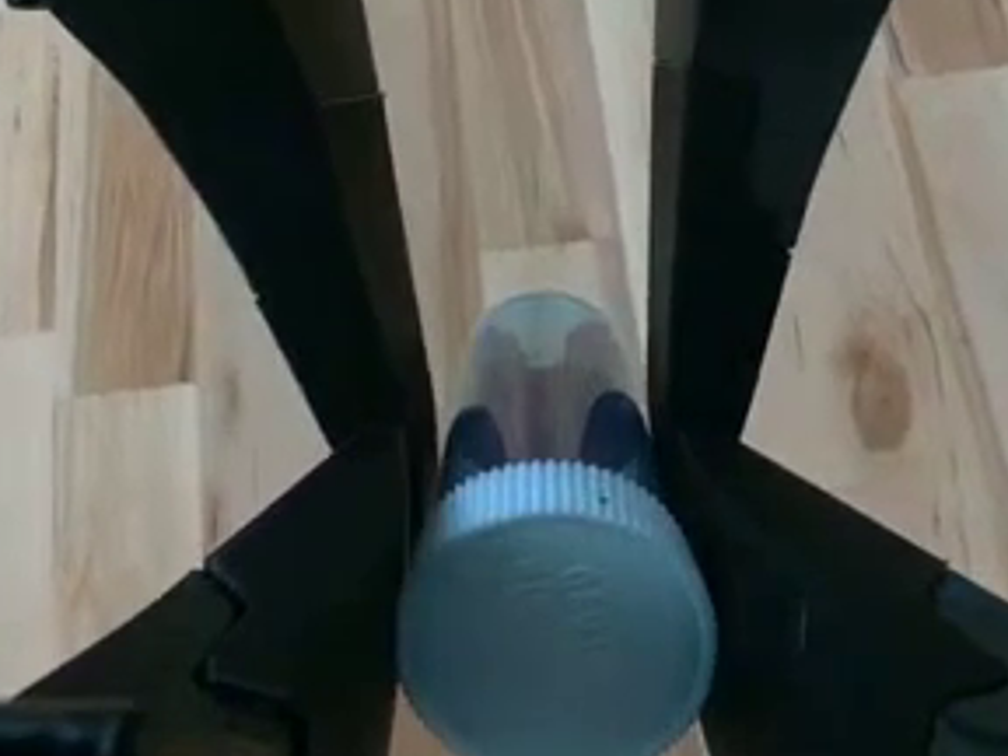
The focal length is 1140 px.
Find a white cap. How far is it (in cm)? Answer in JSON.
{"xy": [554, 645], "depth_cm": 8.7}
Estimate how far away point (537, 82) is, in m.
0.368
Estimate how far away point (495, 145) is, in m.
0.362
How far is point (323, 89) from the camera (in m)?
0.101
